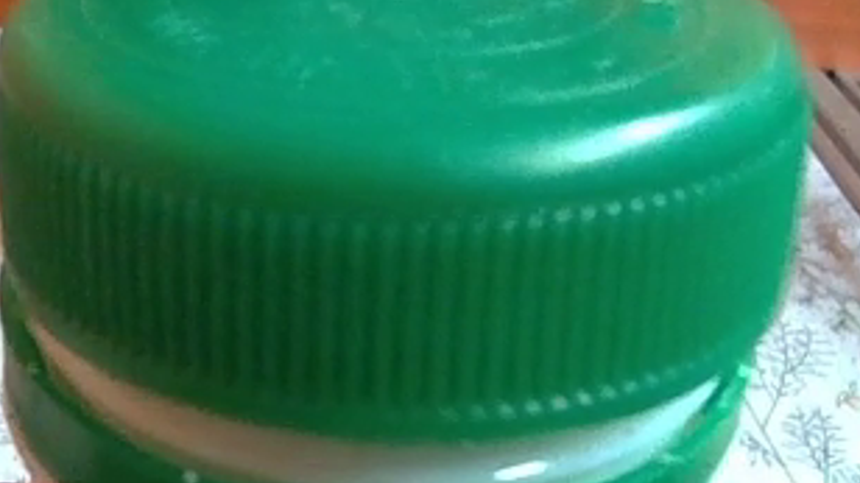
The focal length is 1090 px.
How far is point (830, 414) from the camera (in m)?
0.36
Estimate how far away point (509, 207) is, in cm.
4.9
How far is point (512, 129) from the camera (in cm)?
5.1
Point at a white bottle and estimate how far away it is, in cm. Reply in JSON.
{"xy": [397, 221], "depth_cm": 4.9}
